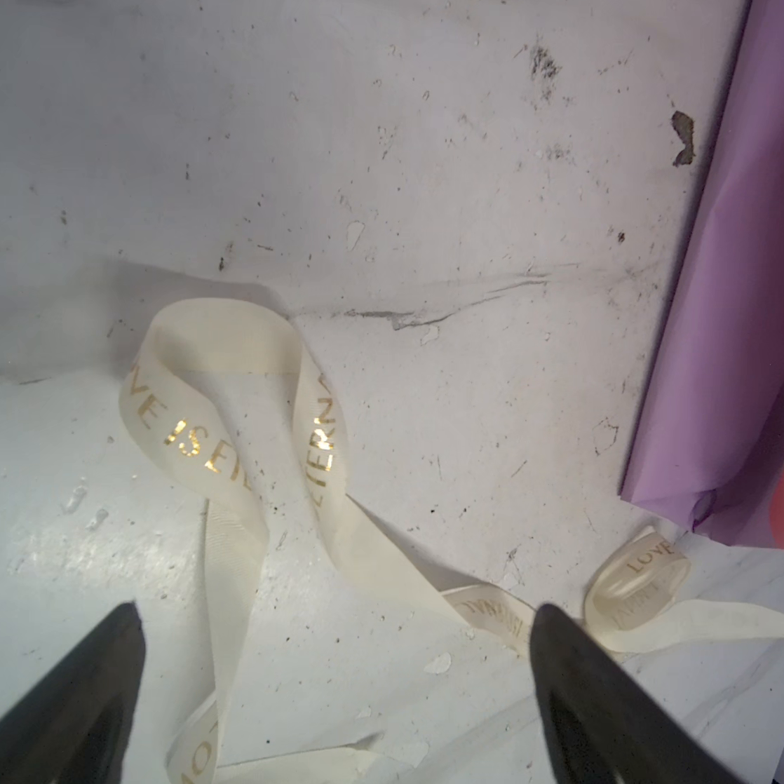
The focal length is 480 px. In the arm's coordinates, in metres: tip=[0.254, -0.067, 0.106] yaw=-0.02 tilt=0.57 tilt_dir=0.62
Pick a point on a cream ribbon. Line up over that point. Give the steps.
Cream ribbon: at (188, 433)
Spot straight below the gripper: (222, 479)
Offset right in the picture ≈ -0.011 m
Offset up in the picture ≈ 0.018 m
Picture right, in the arm's axes = (cos(yaw), sin(yaw)) = (cos(-0.02), sin(-0.02)) = (1.000, -0.020)
Picture up, in the arm's axes = (-sin(yaw), cos(yaw)) = (0.020, 1.000)
Move = offset right * picture right + offset up * picture up = -0.011 * (1.000, -0.020) + 0.018 * (0.020, 1.000) = (-0.011, 0.018) m
New position = tip + move = (0.254, -0.067) + (-0.011, 0.018) = (0.243, -0.049) m
Length of the move = sqrt((-0.011)^2 + 0.018^2) = 0.021 m
Already lined up (within 0.02 m)? 0.021 >= 0.02, so no
